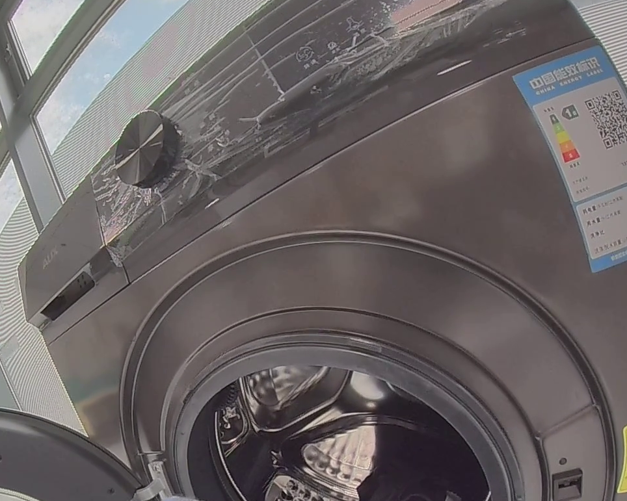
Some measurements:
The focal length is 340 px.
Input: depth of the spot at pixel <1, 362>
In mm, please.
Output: 1591 mm.
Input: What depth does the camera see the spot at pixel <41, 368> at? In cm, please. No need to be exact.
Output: 140 cm.
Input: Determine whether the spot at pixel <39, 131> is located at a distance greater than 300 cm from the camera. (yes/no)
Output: No.
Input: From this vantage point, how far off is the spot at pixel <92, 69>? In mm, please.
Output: 1213 mm.
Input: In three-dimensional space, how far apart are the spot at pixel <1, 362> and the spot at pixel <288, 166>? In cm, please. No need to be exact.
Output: 263 cm.
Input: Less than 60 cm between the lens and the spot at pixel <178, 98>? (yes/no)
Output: Yes.
